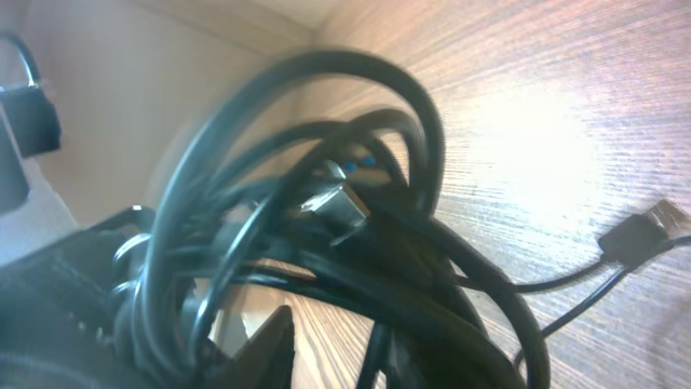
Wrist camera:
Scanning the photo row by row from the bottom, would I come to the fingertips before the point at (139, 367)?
No.
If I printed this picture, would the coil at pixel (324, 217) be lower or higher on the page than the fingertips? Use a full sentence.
In the picture, the coil at pixel (324, 217) appears higher than the fingertips.
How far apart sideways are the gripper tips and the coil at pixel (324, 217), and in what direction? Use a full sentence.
Taken left-right from the claw, the coil at pixel (324, 217) is located 0.4 cm left.
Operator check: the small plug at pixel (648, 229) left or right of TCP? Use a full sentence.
The small plug at pixel (648, 229) is positioned to the gripper's right.
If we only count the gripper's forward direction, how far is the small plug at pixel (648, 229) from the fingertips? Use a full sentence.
The gripper's remaining advance to be level with the small plug at pixel (648, 229) is 7.5 cm.
